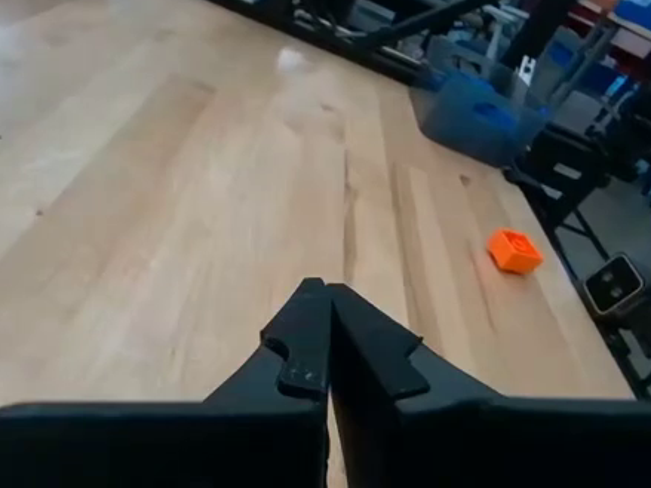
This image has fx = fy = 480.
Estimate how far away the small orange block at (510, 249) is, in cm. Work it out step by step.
Physical size: about 4.5 cm
Edges: (496, 231), (528, 272)
Size in the image = sqrt((528 - 496)^2 + (272 - 231)^2) = 52 px
Distance = focal length * physical size / size in the image = 480 * 4.5 / 52 = 41.5 cm
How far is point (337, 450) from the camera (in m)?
0.23
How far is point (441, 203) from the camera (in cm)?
47.6
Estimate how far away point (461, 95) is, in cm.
57.1
